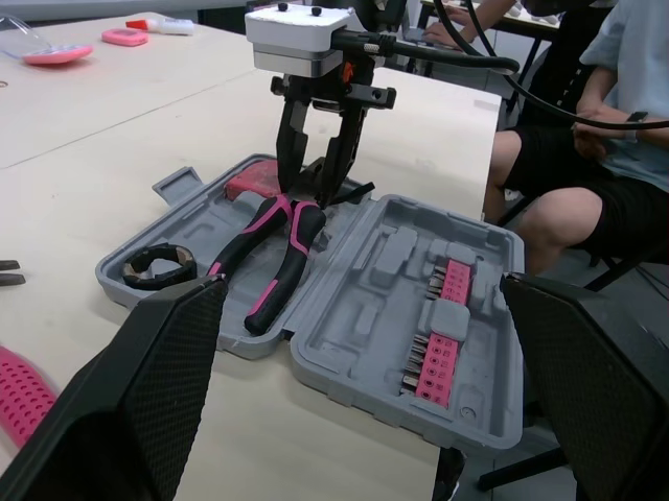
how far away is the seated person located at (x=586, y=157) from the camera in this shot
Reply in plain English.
It's about 920 millimetres away.
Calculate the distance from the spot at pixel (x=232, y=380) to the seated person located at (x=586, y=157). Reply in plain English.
roughly 990 millimetres
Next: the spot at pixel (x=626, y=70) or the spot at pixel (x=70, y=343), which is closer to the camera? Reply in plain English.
Going with the spot at pixel (x=70, y=343).
